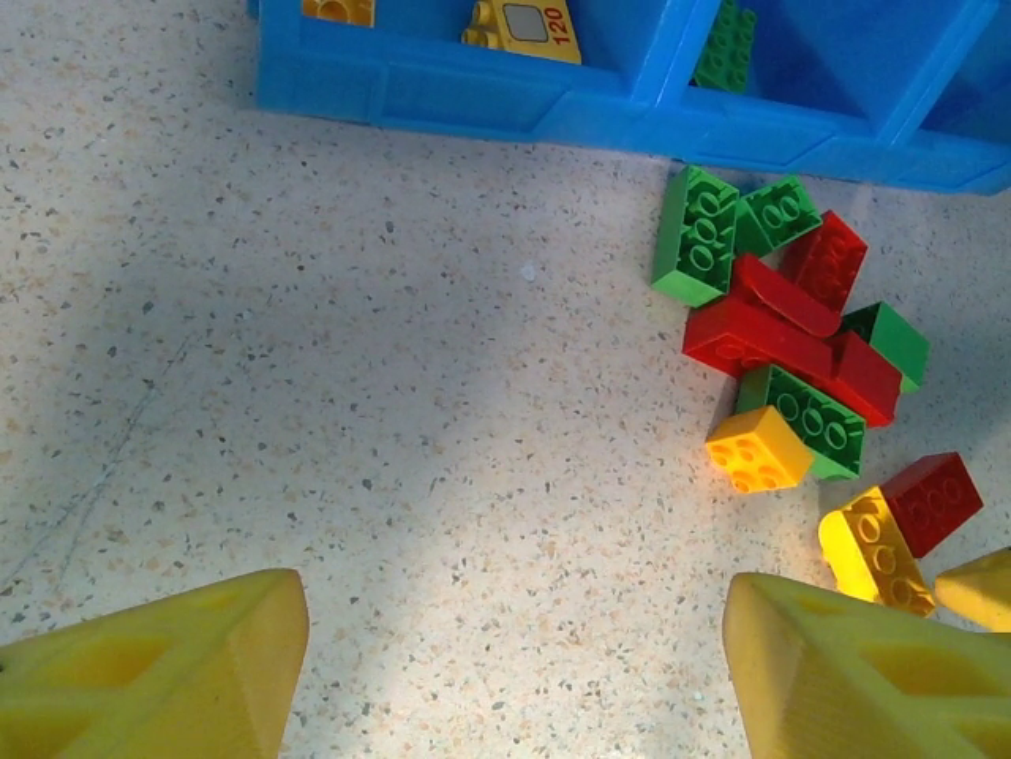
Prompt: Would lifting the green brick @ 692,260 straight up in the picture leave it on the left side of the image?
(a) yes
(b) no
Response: b

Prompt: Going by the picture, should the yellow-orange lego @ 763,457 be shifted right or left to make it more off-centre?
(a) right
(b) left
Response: a

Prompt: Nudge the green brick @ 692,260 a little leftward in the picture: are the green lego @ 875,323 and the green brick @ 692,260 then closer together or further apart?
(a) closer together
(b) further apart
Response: b

